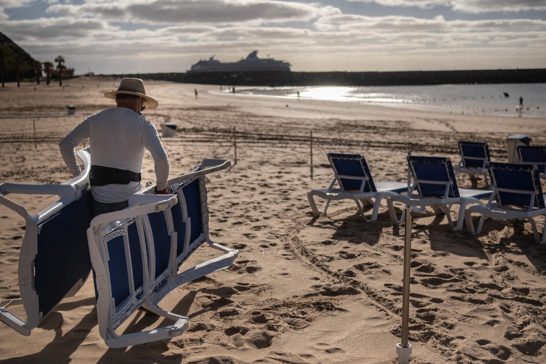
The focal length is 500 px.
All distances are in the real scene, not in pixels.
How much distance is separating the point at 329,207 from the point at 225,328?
12.2ft

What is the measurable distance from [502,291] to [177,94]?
47.5 m

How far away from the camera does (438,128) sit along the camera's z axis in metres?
19.5

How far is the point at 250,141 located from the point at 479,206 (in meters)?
9.09

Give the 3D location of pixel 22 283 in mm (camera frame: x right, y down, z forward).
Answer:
(-1250, 507, 2492)

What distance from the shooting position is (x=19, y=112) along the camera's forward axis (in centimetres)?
2352

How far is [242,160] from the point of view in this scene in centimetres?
1065

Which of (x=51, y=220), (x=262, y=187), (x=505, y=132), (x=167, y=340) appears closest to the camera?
(x=51, y=220)

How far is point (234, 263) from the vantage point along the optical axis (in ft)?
15.1

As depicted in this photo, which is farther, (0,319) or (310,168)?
(310,168)

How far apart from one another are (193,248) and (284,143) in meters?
9.59

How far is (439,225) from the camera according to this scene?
19.4 feet

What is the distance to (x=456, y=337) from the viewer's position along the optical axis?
3.21m

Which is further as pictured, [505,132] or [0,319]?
[505,132]

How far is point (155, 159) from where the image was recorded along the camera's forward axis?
3.11 m

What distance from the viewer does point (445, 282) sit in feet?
13.5

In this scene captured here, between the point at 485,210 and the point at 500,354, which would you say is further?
the point at 485,210

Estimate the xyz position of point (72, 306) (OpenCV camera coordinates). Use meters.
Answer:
(-1.48, 0.92, 3.67)

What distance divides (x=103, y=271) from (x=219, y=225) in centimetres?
341

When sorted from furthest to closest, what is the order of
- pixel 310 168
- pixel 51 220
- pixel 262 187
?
pixel 310 168, pixel 262 187, pixel 51 220

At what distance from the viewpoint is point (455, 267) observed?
176 inches

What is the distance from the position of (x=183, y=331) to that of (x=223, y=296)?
1.00 metres

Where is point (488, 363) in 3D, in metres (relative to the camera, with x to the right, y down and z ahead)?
(1.25, 1.06, 2.90)
